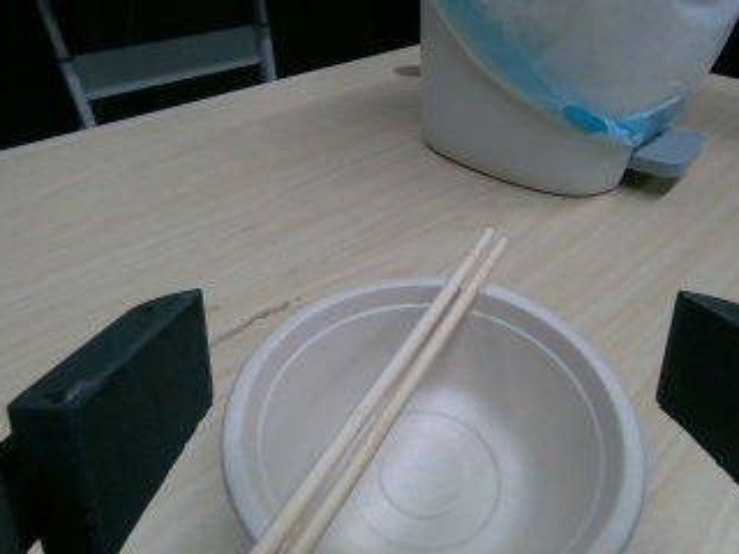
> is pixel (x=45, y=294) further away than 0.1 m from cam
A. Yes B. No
A. Yes
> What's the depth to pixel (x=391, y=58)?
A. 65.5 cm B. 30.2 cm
A. 65.5 cm
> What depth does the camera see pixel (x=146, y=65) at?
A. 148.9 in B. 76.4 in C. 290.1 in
B. 76.4 in
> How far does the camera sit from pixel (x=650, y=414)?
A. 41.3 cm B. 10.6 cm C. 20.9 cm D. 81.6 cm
C. 20.9 cm
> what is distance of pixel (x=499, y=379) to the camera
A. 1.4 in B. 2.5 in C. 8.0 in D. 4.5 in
C. 8.0 in
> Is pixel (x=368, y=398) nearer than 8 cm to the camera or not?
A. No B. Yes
A. No
